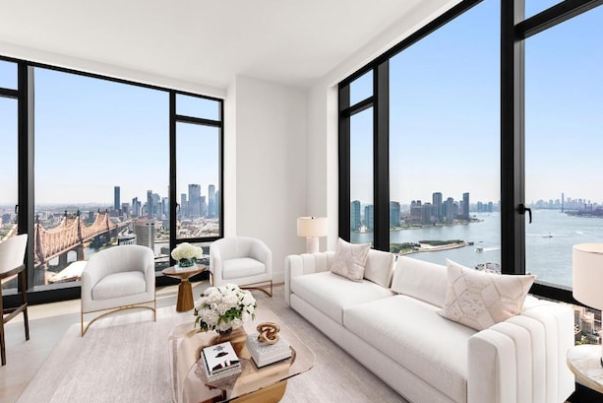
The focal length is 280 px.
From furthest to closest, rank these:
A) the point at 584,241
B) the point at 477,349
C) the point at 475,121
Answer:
the point at 475,121, the point at 584,241, the point at 477,349

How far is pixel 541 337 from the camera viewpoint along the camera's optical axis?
1.49m

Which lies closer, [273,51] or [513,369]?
[513,369]

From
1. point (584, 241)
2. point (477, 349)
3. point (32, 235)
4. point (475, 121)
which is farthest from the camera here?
point (32, 235)

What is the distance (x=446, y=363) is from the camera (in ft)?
4.94

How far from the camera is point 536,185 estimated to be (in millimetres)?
2086

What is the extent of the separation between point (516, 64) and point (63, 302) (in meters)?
5.33

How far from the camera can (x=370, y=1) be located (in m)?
2.70

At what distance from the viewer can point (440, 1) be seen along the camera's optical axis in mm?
2540

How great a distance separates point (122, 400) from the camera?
1.78 metres

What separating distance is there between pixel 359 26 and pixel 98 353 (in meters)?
3.95

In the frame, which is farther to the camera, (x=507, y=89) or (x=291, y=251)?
(x=291, y=251)

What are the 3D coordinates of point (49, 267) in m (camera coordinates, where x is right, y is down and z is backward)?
(-3.21, 0.84, -3.66)

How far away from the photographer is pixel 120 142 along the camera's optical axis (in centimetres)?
412

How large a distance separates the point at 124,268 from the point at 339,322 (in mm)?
2511

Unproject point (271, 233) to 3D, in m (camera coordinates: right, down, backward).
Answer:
(-0.48, 0.49, -4.46)

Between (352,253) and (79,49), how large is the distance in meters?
4.03

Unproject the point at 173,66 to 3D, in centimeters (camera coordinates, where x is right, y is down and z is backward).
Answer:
(-175, -185, -393)

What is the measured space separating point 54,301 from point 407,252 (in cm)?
434

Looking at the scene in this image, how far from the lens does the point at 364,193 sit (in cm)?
388

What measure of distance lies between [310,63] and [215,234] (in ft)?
9.84

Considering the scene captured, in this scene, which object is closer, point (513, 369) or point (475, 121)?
point (513, 369)

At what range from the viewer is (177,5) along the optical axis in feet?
8.97
